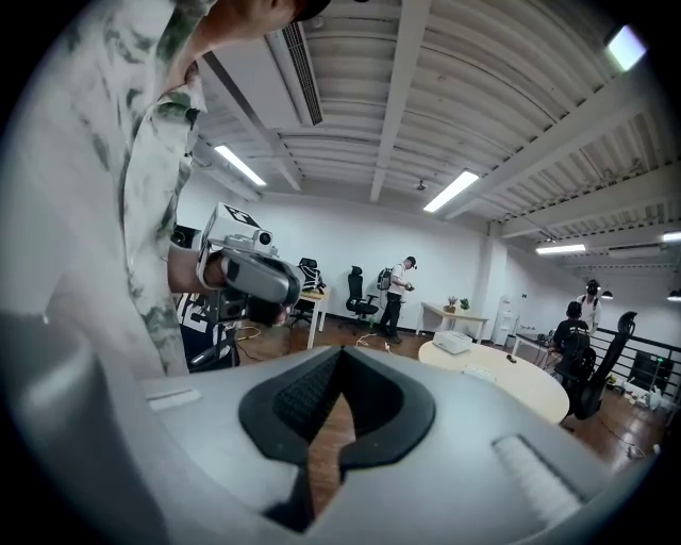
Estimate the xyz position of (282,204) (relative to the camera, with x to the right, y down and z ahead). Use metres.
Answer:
(-1.396, -1.499, 3.490)

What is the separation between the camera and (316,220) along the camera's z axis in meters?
3.425

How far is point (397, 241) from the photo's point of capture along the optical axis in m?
3.301

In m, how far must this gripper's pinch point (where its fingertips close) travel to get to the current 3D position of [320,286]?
2.096

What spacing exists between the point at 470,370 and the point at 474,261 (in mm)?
3651

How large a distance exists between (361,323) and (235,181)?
3.909 metres

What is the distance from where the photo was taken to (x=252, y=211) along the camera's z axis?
3551 mm

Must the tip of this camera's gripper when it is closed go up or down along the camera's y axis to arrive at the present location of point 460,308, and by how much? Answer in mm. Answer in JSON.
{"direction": "down", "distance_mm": 696}

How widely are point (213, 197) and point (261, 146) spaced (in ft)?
7.015

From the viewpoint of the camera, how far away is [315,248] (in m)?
3.435

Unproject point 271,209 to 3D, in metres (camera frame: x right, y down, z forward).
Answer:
(-1.668, -1.419, 3.510)

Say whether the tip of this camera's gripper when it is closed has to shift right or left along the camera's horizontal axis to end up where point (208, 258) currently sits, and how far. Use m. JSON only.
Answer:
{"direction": "left", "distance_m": 0.150}

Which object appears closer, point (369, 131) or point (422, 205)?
point (369, 131)

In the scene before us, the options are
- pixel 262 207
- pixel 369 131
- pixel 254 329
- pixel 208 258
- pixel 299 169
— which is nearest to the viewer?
pixel 208 258

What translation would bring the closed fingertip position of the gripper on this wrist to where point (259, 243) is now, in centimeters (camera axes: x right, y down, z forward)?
(-10.5, -8.8, 9.4)

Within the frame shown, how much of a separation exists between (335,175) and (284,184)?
1240mm

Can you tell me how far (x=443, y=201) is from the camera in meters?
1.996

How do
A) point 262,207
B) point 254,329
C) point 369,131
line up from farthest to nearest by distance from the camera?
point 262,207, point 254,329, point 369,131

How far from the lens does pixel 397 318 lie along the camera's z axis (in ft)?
9.336

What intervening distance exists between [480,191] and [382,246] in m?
2.069

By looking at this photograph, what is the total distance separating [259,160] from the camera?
2622 millimetres

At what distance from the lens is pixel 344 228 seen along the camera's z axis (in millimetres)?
3382

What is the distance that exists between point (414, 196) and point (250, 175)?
3.209 meters

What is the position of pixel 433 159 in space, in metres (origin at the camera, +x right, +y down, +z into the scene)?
(1.321, -1.593, 1.882)

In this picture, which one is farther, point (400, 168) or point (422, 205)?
point (422, 205)

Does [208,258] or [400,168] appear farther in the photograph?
[400,168]

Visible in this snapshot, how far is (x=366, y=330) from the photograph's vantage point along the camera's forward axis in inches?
119.65
